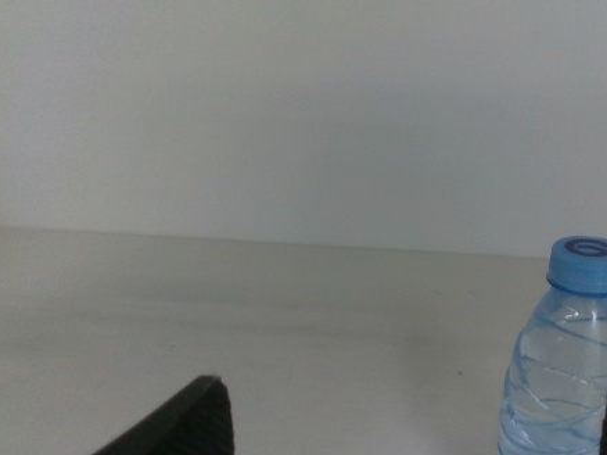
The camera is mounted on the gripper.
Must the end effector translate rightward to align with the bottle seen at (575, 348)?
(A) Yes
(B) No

A

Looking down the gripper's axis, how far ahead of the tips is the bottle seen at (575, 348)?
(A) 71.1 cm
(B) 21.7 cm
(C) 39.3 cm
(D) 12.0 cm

D

